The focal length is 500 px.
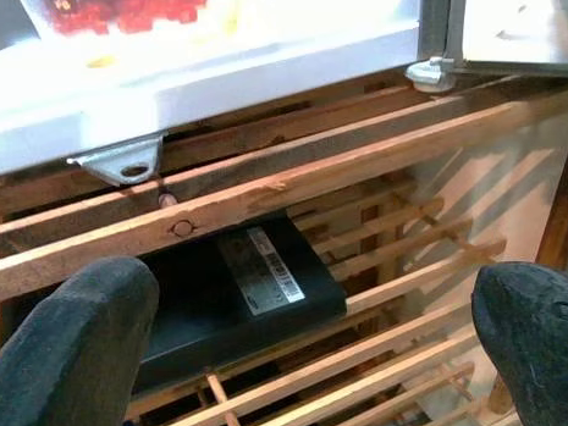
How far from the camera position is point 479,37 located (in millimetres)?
268

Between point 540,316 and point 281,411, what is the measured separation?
33.2cm

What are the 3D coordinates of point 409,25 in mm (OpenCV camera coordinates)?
(76, -114, 307)

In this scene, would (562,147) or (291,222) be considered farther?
(291,222)

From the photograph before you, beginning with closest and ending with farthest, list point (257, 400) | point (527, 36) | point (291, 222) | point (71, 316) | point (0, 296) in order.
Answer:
1. point (71, 316)
2. point (0, 296)
3. point (527, 36)
4. point (257, 400)
5. point (291, 222)

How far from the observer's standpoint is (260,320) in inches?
14.65

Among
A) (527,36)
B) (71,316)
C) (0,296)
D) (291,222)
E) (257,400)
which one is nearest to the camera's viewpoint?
(71,316)

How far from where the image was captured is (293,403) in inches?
14.98

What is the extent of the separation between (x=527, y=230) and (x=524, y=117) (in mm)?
201

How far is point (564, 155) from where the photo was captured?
0.386 metres

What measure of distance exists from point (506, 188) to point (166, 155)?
1.038 ft

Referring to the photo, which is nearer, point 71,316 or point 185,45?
point 71,316

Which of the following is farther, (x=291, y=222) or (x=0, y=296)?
(x=291, y=222)

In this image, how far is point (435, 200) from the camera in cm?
54.6

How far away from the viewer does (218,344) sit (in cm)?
36.4

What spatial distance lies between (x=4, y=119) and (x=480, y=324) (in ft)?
0.752

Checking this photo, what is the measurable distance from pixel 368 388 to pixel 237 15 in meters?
0.270

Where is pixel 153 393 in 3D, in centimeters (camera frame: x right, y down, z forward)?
(-9.6, 13.3, 35.6)

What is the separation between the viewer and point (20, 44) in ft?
0.985

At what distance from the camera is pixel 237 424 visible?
0.340 m

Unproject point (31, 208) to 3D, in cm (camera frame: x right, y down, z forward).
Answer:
(-13.6, -0.2, 26.3)

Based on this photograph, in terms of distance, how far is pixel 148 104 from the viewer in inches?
10.15

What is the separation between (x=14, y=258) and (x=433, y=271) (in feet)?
1.233
